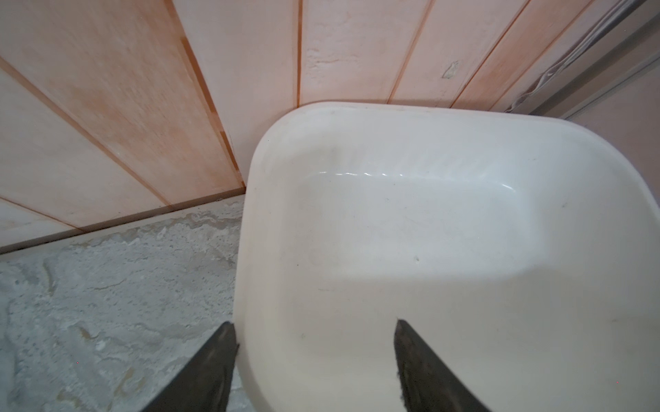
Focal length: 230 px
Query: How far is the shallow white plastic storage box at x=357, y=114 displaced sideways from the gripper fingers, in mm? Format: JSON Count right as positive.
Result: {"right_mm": 25}
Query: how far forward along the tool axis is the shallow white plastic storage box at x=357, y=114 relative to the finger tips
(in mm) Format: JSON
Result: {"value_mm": 96}
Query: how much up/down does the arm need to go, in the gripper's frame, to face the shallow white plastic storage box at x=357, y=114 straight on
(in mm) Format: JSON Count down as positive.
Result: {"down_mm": -69}
